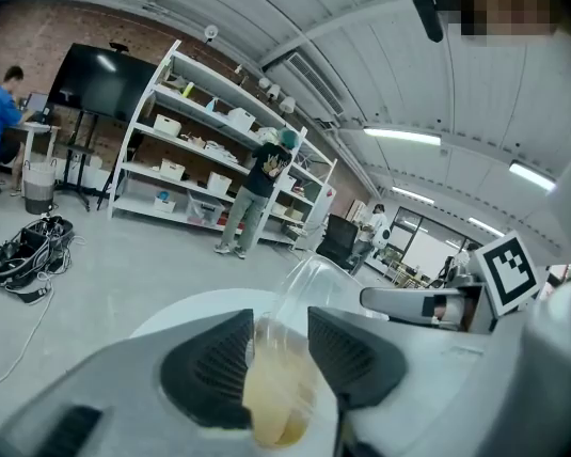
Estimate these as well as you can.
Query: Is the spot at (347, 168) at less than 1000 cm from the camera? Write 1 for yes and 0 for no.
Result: 1
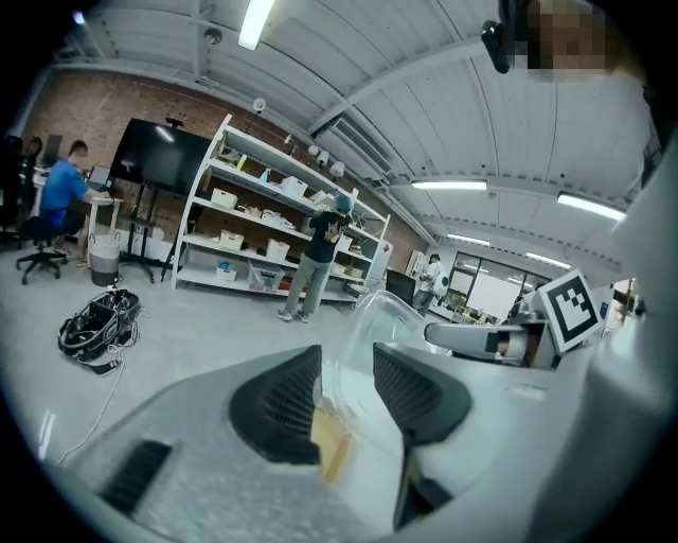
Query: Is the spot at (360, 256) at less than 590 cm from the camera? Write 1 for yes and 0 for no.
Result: 1
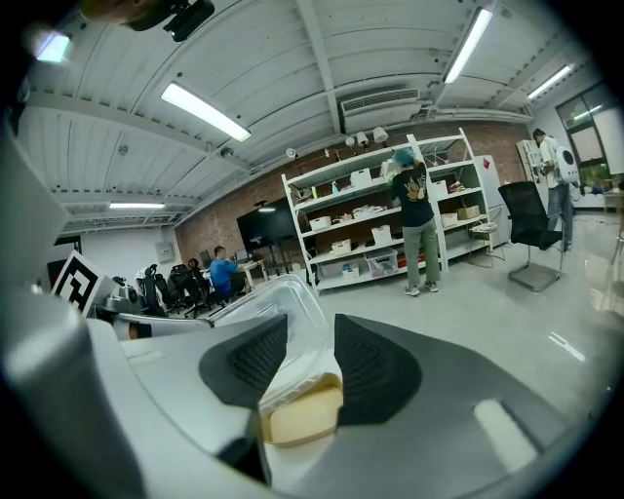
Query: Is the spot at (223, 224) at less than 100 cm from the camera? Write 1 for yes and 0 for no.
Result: 0
